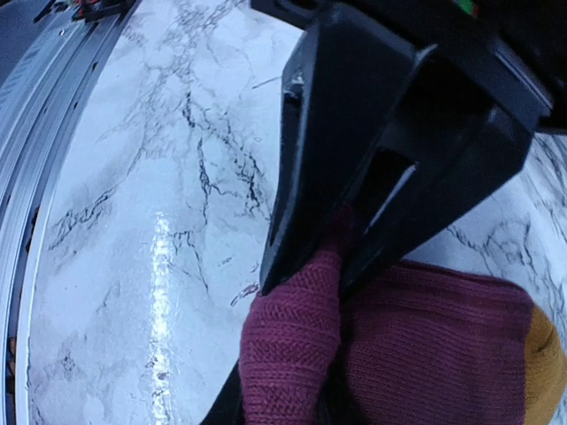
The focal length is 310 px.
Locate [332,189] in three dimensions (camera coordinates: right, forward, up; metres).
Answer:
(0.013, 0.067, 0.005)

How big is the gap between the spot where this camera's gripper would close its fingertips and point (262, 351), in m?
0.03

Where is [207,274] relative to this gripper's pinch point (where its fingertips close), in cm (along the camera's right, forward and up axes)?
(-2.7, 2.0, 2.7)

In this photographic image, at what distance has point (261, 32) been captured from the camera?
20.1 centimetres

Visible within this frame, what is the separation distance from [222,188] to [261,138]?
1.32 inches

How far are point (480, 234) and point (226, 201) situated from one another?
12.1 cm

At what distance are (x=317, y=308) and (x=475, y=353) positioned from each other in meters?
0.07

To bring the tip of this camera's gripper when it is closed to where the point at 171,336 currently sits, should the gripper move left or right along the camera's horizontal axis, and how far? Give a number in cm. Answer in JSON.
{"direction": "left", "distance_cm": 4.0}

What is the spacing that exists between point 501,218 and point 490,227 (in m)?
0.01

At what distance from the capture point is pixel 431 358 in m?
0.09

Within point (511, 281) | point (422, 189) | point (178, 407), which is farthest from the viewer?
point (511, 281)

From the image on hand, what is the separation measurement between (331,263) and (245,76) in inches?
5.30

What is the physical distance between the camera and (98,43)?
0.21m

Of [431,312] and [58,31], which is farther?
[58,31]

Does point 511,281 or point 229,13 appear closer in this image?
point 511,281

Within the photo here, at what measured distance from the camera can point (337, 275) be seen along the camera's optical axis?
0.09 metres

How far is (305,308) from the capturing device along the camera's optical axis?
3.01 inches

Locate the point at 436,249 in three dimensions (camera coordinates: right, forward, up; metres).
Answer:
(0.070, 0.120, -0.017)

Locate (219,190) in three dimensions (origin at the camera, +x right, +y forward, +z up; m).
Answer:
(-0.025, 0.132, 0.009)

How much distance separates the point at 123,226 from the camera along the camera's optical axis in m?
0.12

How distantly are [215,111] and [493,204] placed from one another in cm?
15.7

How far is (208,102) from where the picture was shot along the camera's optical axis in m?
0.16

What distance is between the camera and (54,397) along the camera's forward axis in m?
0.09

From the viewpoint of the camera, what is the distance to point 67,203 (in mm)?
128

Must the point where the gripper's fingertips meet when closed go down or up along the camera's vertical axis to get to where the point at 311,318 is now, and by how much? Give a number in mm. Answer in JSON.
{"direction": "up", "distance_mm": 24}

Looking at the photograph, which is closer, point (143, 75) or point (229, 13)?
point (143, 75)

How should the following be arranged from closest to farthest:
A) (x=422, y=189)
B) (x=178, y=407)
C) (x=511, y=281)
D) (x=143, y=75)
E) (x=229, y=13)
(x=422, y=189), (x=178, y=407), (x=511, y=281), (x=143, y=75), (x=229, y=13)
